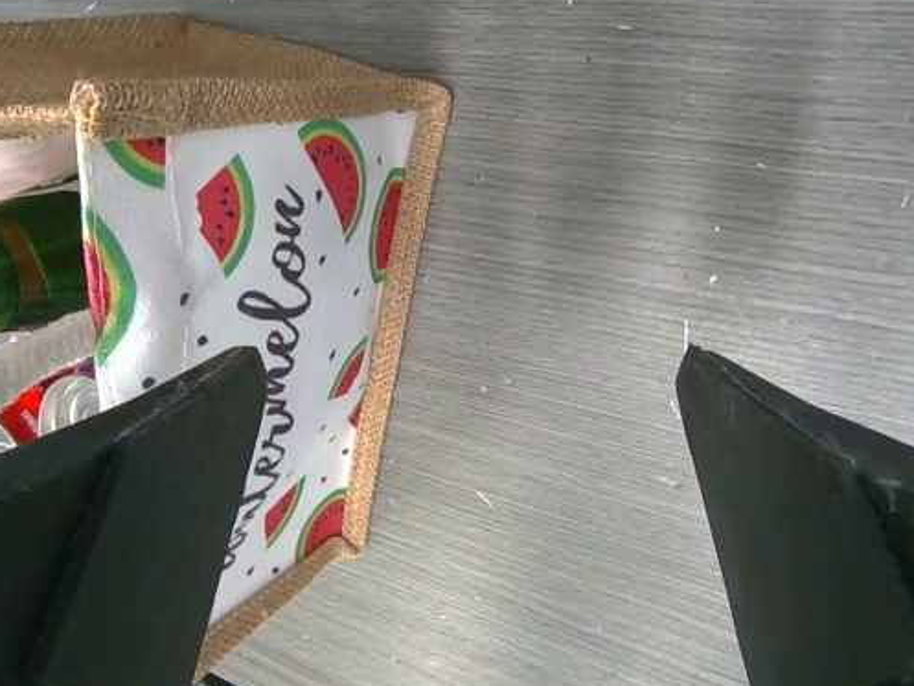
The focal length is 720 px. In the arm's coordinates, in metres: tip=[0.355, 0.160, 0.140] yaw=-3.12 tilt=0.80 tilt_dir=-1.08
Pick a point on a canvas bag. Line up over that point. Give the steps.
Canvas bag: pixel (148, 65)
Where the gripper would land: (622, 268)
Gap right in the picture ≈ -0.173 m
Gap up in the picture ≈ 0.076 m
Picture right, in the arm's axes = (cos(yaw), sin(yaw)) = (cos(-3.12), sin(-3.12)) = (-1.000, -0.022)
Picture up, in the arm's axes = (-sin(yaw), cos(yaw)) = (0.022, -1.000)
Move = gap right * picture right + gap up * picture up = -0.173 * (-1.000, -0.022) + 0.076 * (0.022, -1.000) = (0.175, -0.072) m
Target = tip + move = (0.355, 0.160) + (0.175, -0.072) = (0.530, 0.088) m
Length of the move = sqrt(0.175^2 + (-0.072)^2) = 0.189 m
Lined up already (within 0.02 m)? 0.189 >= 0.02, so no
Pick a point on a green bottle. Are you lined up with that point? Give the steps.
Green bottle: pixel (0, 269)
Where the gripper would land: (622, 268)
Gap right in the picture ≈ -0.120 m
Gap up in the picture ≈ 0.016 m
Picture right, in the arm's axes = (cos(yaw), sin(yaw)) = (cos(-3.12), sin(-3.12)) = (-1.000, -0.022)
Picture up, in the arm's axes = (-sin(yaw), cos(yaw)) = (0.022, -1.000)
Move = gap right * picture right + gap up * picture up = -0.120 * (-1.000, -0.022) + 0.016 * (0.022, -1.000) = (0.120, -0.013) m
Target = tip + move = (0.355, 0.160) + (0.120, -0.013) = (0.475, 0.147) m
Length of the move = sqrt(0.120^2 + (-0.013)^2) = 0.121 m
Lined up (within 0.02 m)? 0.121 >= 0.02, so no
